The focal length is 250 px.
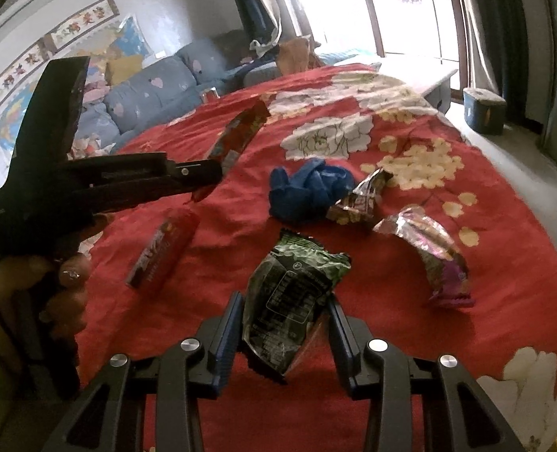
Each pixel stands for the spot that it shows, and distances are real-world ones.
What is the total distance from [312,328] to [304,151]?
0.676ft

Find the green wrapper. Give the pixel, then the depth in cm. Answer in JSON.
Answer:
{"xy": [292, 295], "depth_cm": 10.8}

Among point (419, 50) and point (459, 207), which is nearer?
point (459, 207)

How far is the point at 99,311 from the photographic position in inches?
7.59

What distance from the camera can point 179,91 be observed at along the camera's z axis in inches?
82.87

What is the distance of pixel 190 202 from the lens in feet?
0.855

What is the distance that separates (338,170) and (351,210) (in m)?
0.042

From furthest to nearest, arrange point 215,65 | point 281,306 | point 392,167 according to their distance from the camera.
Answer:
1. point 215,65
2. point 392,167
3. point 281,306

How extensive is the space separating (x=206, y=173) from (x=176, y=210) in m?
0.070

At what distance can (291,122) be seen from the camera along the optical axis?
1.051 ft

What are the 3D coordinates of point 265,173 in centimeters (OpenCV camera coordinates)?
(-1.4, -5.6, 25.4)

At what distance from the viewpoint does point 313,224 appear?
7.21 inches

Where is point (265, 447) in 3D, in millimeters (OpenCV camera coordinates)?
(-7, 108, 83)

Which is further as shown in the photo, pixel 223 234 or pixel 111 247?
pixel 111 247

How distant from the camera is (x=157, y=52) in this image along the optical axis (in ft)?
6.623

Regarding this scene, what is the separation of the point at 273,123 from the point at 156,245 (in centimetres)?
24.2

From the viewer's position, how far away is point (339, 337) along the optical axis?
84 millimetres

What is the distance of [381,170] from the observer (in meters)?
0.181
